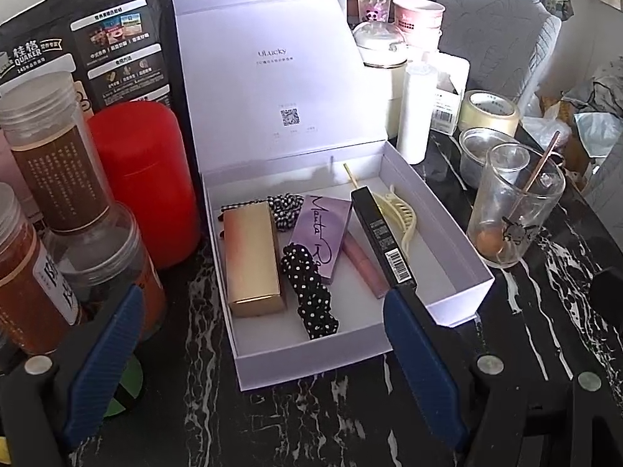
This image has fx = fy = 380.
### Would the horizontal pixel coordinate of the centre be smaller than that of the red canister @ (144, 174)?
No

### To narrow the gap between the polka-dot scrunchie @ (312, 293) and the red canister @ (144, 174) by nudging only the red canister @ (144, 174), which side of the red canister @ (144, 174) do you touch, left or right, in the camera's view?
Left

